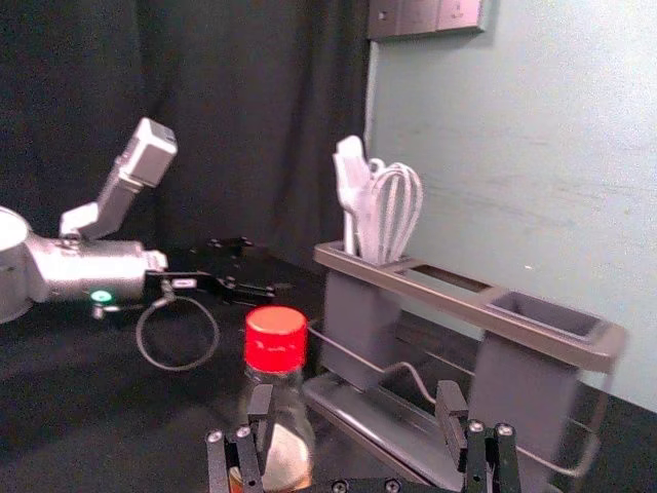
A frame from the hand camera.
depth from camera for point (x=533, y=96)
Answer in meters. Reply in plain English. Roughly 0.74 m from the viewpoint.
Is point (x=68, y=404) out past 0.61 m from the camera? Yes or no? no
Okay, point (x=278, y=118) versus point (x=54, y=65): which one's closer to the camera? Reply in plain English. It's point (x=54, y=65).
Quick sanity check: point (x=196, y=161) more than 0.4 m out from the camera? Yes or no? yes
